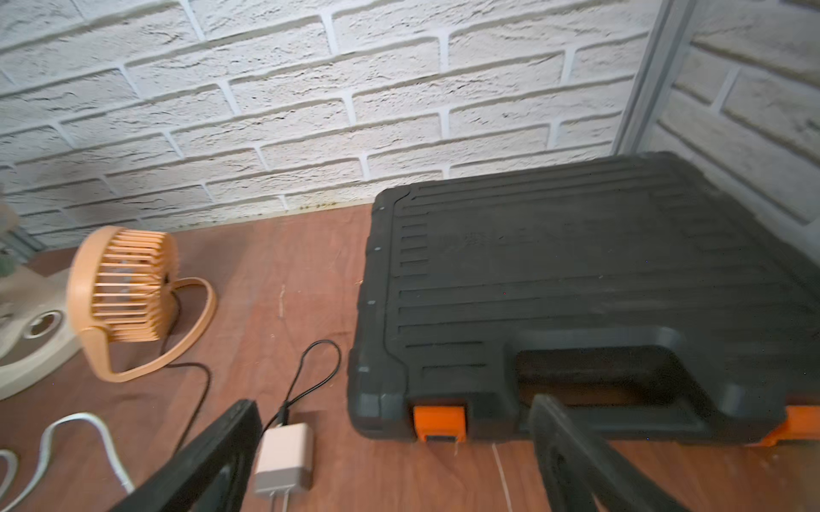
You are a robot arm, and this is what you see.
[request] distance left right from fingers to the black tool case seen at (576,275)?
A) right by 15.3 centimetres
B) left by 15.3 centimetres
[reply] A
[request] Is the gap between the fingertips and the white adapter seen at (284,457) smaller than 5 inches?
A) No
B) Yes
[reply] A
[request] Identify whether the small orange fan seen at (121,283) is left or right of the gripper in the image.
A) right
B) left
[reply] B
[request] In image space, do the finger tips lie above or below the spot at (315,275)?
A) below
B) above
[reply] A
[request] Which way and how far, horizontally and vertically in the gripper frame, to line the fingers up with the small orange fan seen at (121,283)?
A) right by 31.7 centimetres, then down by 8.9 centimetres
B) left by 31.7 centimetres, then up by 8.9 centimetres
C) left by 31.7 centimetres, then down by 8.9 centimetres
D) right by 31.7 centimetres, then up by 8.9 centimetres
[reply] C
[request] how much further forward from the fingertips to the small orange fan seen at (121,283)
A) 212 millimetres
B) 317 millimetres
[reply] A
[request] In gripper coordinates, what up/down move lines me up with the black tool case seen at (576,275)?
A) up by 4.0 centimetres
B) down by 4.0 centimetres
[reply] B
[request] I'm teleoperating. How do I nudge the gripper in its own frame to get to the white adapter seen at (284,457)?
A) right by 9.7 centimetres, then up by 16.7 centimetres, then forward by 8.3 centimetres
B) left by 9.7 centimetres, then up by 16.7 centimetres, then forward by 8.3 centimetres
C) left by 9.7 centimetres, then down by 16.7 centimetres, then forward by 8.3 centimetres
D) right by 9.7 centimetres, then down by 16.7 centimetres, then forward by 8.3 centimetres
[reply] C
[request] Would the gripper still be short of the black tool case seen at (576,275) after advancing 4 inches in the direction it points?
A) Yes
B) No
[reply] A
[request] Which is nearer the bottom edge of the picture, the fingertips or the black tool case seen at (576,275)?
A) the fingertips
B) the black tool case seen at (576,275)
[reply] A
